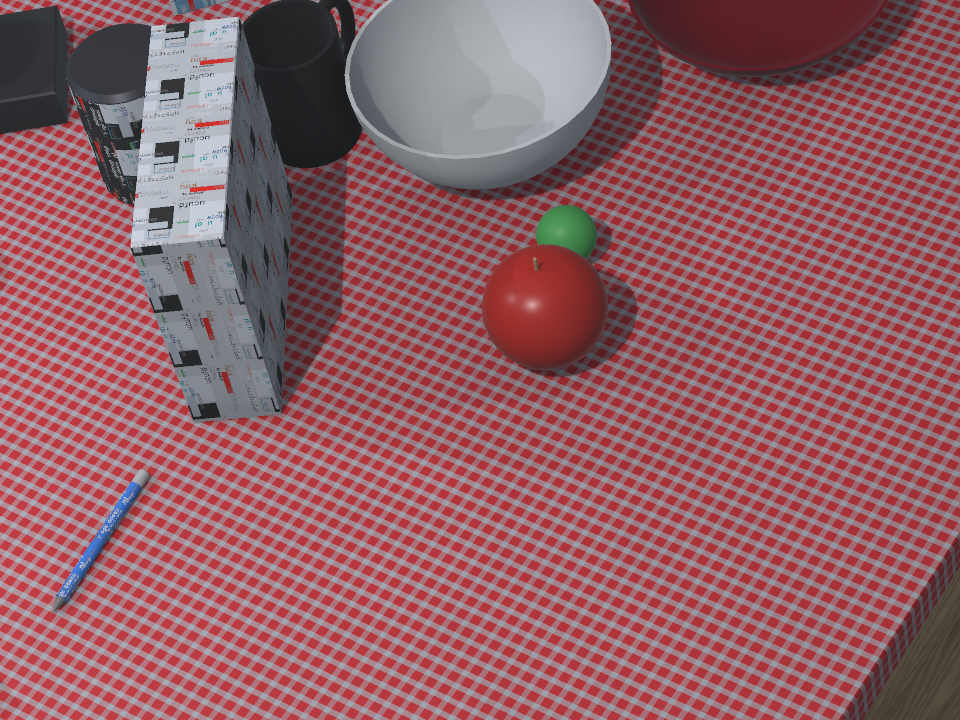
Camera-to-box seen at (213,220) range? Round it. Use a full sentence.
=> From the viewpoint of this photo, the box seen at (213,220) is 6 ft away.
What's the z-distance of the ball seen at (568,229) from the camera? Round it. Use a full sentence.
=> Measured from the camera, the ball seen at (568,229) is 7 ft away.
If I'm looking through this camera, how far away is the bowl seen at (479,85)? Round it. Tell me briefly.
=> The bowl seen at (479,85) sits 7 ft from the camera.
The pen seen at (101,538) is how far from the camera? Round it. Use a full sentence.
=> From the viewpoint of this photo, the pen seen at (101,538) is 6 ft away.
